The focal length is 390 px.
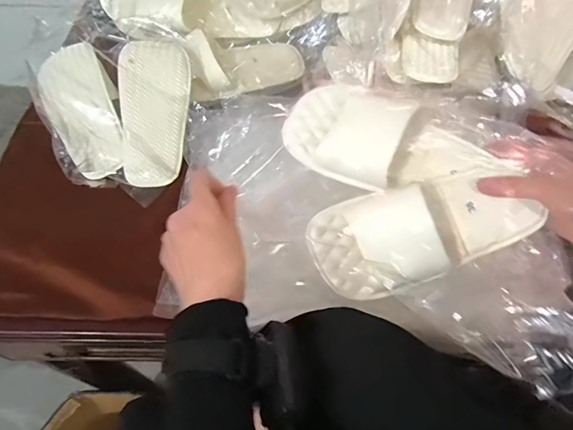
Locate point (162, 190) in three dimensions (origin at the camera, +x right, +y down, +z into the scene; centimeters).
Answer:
(-16.7, -3.3, 52.9)

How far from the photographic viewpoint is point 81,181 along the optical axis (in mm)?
530

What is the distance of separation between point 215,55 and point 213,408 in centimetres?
52.5

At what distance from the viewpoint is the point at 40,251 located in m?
0.475

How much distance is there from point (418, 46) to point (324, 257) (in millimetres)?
357

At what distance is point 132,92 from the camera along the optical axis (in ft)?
1.810

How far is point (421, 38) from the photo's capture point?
0.548 m

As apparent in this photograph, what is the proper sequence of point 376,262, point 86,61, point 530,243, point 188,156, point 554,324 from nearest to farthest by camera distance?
1. point 554,324
2. point 376,262
3. point 530,243
4. point 188,156
5. point 86,61

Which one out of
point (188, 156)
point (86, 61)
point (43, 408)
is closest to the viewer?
point (188, 156)

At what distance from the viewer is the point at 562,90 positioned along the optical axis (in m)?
0.595

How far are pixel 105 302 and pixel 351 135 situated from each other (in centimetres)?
32.3

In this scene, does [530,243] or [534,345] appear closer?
[534,345]

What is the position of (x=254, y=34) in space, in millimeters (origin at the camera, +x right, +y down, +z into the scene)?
(-54, -307, 672)

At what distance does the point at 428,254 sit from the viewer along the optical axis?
1.124 ft

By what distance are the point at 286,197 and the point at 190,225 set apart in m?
0.188

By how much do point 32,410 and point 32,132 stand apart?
0.907m

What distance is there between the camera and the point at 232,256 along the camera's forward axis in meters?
0.321

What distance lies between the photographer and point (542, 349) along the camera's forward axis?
0.965ft

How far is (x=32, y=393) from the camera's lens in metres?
1.116

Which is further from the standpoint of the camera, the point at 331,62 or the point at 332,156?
the point at 331,62

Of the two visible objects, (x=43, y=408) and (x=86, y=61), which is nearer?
(x=86, y=61)

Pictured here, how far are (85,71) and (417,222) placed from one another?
0.524 meters

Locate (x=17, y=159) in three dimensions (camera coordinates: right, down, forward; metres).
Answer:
(-0.384, -0.079, 0.562)
